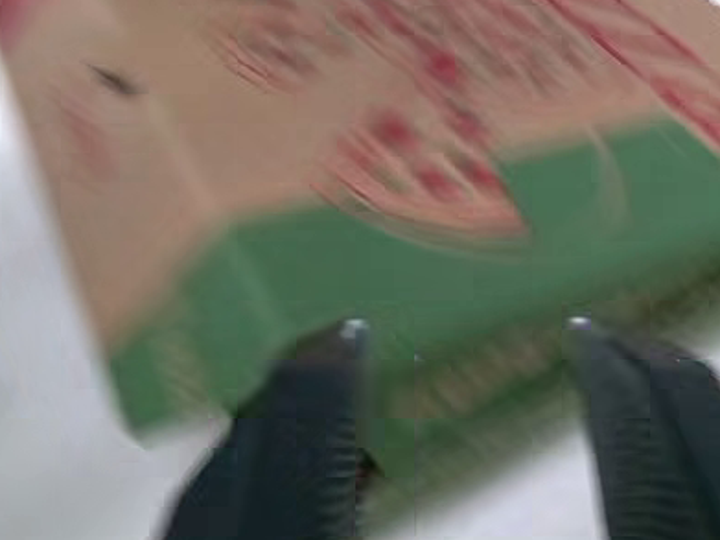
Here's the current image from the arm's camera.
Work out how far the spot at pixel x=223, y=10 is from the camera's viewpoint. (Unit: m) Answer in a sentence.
The distance between the lens and the spot at pixel x=223, y=10 is 0.199 metres.

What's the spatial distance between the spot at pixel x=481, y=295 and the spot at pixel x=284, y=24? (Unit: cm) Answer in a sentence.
Measured in 3D, the distance from the spot at pixel x=481, y=295 to the spot at pixel x=284, y=24 is 10.0 centimetres.

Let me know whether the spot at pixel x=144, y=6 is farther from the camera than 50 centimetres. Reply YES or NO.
NO

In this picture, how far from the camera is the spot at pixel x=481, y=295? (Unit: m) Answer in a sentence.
The camera sees the spot at pixel x=481, y=295 at a depth of 0.147 metres.

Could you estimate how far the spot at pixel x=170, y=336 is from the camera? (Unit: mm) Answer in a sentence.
From the viewpoint of this photo, the spot at pixel x=170, y=336 is 147 millimetres away.

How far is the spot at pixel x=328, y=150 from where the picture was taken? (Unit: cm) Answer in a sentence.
The spot at pixel x=328, y=150 has a depth from the camera of 16.6 centimetres.

